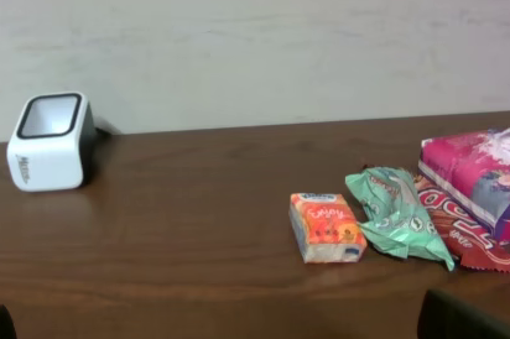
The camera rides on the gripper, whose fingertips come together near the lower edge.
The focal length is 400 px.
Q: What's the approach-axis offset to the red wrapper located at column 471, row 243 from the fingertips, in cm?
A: 20.8 centimetres
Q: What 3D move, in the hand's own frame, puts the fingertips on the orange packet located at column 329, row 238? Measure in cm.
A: 10.2 centimetres to the right, then 10.8 centimetres down, then 21.9 centimetres forward
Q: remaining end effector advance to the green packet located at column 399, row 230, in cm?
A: 21.9 centimetres
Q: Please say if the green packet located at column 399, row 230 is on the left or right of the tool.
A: right
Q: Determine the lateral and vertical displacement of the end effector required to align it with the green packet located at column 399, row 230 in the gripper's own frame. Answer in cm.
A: 15.9 centimetres to the right, then 10.0 centimetres down
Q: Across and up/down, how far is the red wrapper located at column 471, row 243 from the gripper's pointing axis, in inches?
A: 8.5 inches to the right, then 4.2 inches down
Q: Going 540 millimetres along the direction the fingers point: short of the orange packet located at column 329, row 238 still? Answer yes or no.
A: no
